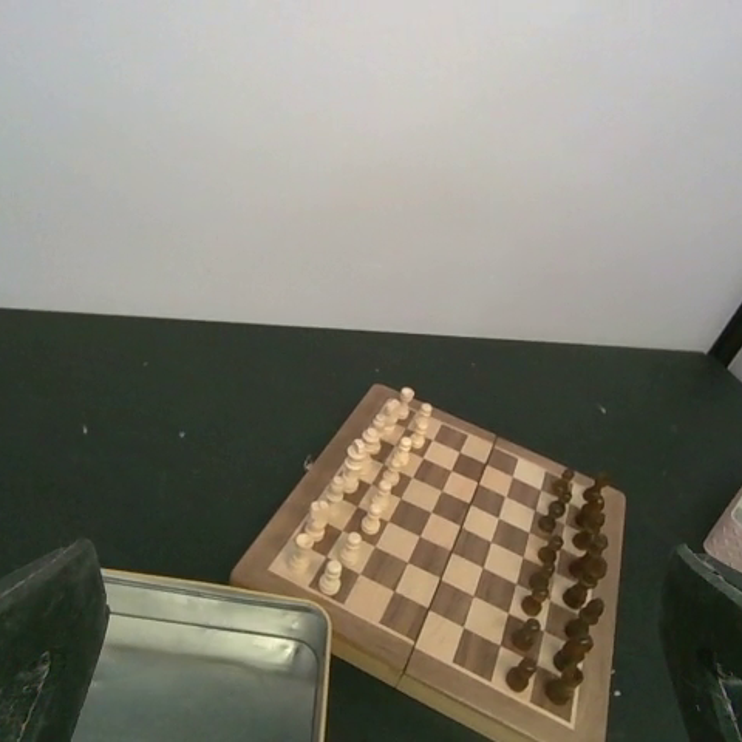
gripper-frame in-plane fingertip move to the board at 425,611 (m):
right by 0.03, then down by 0.29
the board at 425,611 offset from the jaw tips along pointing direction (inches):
10
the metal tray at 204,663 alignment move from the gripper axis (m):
left by 0.12, then down by 0.28
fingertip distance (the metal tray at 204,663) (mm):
375
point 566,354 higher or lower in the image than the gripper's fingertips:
higher
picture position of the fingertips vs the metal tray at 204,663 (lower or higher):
higher
